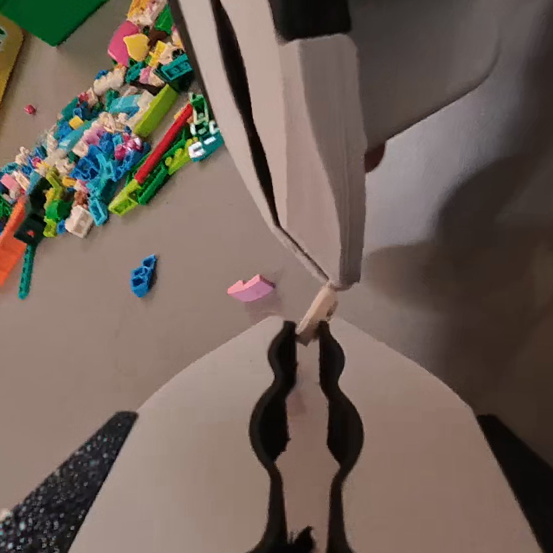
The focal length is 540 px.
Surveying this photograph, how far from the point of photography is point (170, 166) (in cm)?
29.6

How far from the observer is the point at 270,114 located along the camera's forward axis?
0.122 metres

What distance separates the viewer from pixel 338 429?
9.9 centimetres

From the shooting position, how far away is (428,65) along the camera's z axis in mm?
129

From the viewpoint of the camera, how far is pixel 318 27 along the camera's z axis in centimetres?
10.9

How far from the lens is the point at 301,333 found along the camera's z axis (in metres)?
0.137

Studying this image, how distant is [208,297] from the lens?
9.18 inches

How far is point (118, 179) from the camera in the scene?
0.334 meters
